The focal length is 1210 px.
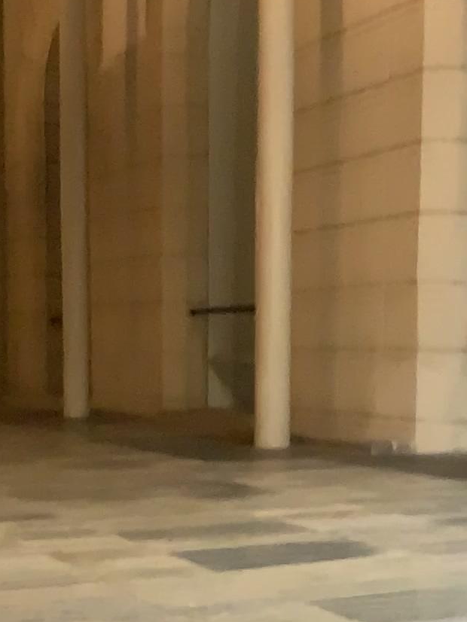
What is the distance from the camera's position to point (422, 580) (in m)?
2.83

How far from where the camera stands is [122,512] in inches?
155

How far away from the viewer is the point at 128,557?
3125 millimetres

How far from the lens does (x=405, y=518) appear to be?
3.83 metres
